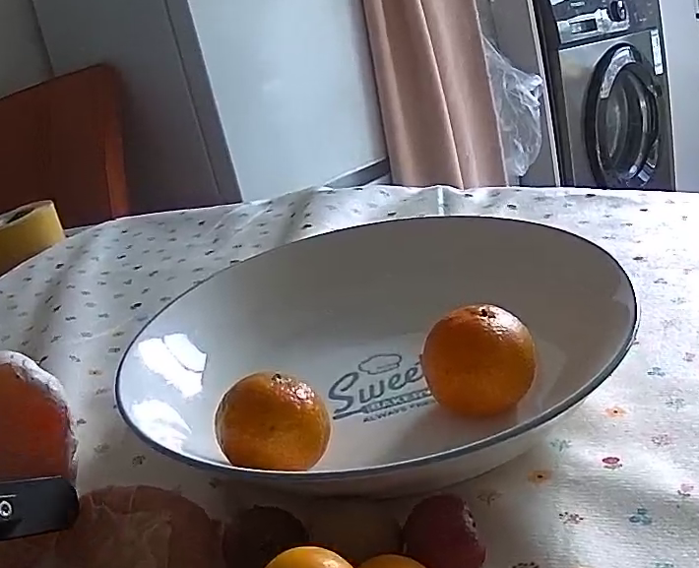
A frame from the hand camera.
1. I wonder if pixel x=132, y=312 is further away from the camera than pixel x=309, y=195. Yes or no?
no
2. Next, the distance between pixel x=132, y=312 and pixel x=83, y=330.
About 38 millimetres, straight-line.
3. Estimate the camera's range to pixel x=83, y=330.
Pixel x=83, y=330 sits about 423 millimetres away.
